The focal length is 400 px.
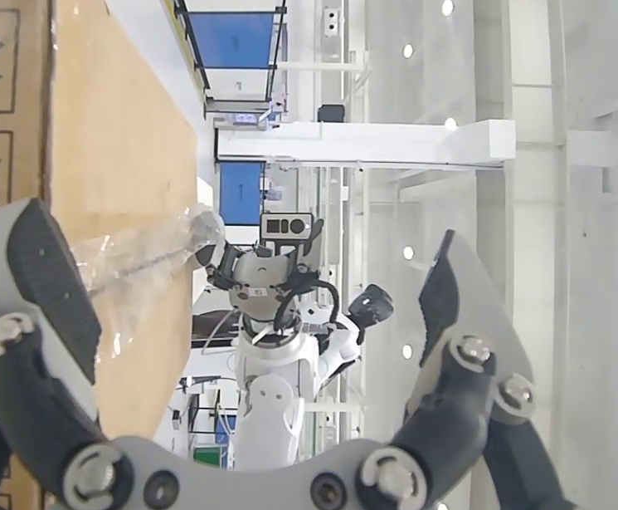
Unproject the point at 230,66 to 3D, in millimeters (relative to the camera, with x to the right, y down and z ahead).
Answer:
(-1003, -2481, 4909)

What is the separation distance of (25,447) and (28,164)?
8.3 cm

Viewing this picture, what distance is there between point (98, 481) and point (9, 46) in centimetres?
12.0

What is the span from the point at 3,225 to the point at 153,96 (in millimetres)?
177

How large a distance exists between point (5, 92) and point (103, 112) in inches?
1.74

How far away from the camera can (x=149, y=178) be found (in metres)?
0.22

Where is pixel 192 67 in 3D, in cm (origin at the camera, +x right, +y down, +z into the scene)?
(-146.6, -241.6, 475.0)

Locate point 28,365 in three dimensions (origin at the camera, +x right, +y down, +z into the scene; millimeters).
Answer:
(-48, 20, 63)

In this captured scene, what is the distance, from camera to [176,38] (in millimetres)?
3720

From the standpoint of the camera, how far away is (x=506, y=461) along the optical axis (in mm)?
77

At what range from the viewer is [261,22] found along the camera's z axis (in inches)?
153.02

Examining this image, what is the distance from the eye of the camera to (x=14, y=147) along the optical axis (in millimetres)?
103

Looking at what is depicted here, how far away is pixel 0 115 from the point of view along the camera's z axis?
101mm

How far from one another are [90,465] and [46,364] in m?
0.02

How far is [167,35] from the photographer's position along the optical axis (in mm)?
3395

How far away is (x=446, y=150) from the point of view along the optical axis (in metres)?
6.91

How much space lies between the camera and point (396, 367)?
23.708 feet
